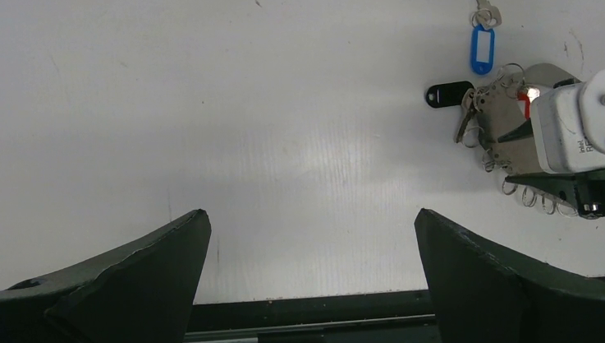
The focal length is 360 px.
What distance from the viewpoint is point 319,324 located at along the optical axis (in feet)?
1.13

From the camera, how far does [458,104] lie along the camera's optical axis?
0.34m

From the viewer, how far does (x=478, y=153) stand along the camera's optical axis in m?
0.34

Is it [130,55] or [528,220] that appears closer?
[130,55]

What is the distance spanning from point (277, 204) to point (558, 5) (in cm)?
33.9

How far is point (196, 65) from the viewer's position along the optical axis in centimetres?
32.5

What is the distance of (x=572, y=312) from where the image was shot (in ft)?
0.19

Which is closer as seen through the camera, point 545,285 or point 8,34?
point 545,285

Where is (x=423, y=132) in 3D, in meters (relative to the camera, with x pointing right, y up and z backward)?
(0.116, 0.037, -0.337)

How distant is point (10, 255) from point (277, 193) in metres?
0.24

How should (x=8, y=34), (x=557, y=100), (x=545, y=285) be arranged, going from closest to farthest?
(x=545, y=285), (x=557, y=100), (x=8, y=34)

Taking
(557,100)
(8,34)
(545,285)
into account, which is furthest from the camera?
(8,34)

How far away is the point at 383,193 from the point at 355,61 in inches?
5.02

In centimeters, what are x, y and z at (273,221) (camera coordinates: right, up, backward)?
(-2.6, -4.7, -33.5)

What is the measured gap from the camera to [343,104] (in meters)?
0.33

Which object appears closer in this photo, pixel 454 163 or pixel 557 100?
pixel 557 100

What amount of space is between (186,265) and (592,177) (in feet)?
0.83

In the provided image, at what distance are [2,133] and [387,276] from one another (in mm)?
371

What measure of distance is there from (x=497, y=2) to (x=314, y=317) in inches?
13.90

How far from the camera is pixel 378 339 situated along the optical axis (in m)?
0.34

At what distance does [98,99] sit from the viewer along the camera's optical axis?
1.058 ft

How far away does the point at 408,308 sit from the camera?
0.35 meters

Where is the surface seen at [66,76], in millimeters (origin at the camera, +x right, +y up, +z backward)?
(-207, 84, -320)
